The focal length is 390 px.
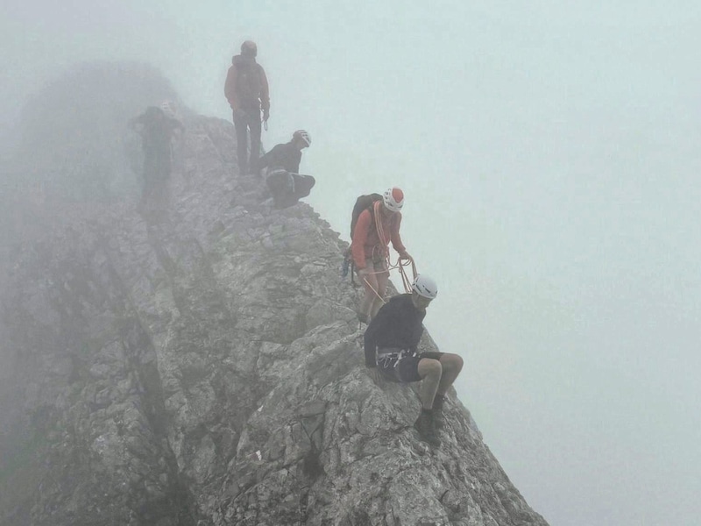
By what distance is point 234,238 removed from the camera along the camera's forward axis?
61.0ft

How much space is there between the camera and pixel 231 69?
1983 cm

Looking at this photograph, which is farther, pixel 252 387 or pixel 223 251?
pixel 223 251

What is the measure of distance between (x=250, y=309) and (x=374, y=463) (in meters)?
8.03

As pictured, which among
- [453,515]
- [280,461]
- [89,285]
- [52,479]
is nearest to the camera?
[453,515]

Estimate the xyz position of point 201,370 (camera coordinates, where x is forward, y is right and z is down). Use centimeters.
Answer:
(1318, -500, 362)

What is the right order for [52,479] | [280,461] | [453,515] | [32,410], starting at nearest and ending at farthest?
[453,515]
[280,461]
[52,479]
[32,410]

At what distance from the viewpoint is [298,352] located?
1253 centimetres

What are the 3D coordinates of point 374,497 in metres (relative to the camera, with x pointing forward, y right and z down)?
(8.03, 0.49, 4.81)

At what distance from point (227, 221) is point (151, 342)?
719 cm

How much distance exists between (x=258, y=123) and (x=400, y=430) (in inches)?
691

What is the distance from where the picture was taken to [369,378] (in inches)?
401

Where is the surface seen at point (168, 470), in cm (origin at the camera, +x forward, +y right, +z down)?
(1080, -502, 572)

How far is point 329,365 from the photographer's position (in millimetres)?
11141

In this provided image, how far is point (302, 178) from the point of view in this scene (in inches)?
784

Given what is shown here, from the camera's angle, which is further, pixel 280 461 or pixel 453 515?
pixel 280 461

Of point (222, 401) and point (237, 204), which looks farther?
point (237, 204)

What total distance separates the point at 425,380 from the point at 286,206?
13722 mm

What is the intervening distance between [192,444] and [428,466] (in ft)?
22.4

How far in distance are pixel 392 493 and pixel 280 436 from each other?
3.37 meters

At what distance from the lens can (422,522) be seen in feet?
24.7

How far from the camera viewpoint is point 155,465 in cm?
1091

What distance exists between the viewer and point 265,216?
19.8m
